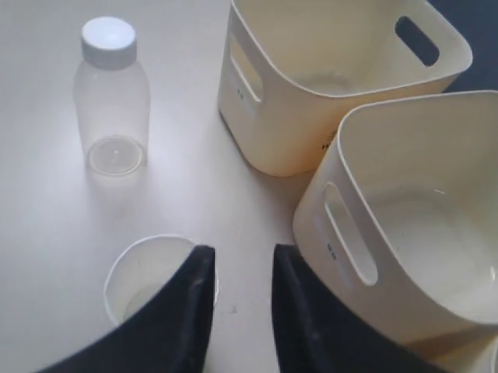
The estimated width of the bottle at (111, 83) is 58 mm.
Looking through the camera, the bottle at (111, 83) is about 288 mm away.
